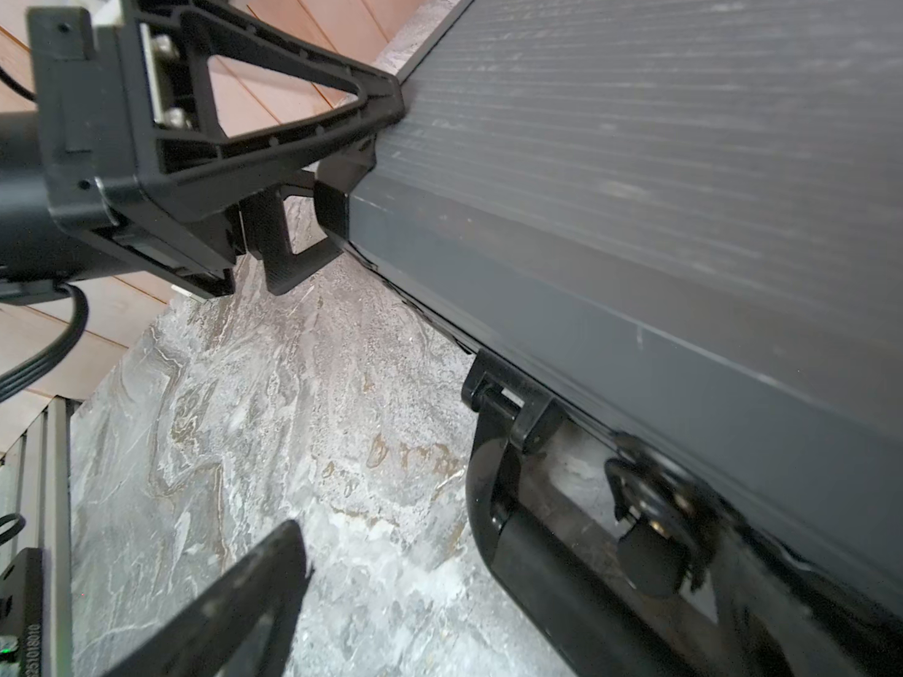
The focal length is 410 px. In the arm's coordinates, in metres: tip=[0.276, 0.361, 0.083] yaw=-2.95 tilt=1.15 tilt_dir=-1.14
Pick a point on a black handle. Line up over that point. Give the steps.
Black handle: at (550, 571)
Going straight down, the gripper lands at: (582, 568)
Error right in the image ≈ -0.009 m
Error up in the image ≈ 0.000 m
Image right, in the arm's axes = (cos(yaw), sin(yaw)) = (cos(-2.95), sin(-2.95)) = (-0.982, -0.190)
Image up, in the arm's axes = (-sin(yaw), cos(yaw)) = (0.190, -0.982)
Move = error right × image right + error up × image up = -0.009 × (-0.982, -0.190) + 0.000 × (0.190, -0.982) = (0.009, 0.002) m
New position = tip + move = (0.276, 0.361) + (0.009, 0.002) = (0.285, 0.363) m
Distance to move = √(0.009² + 0.002²) = 0.009 m
Lined up before moving (within 0.02 m)? 0.009 < 0.02, so yes
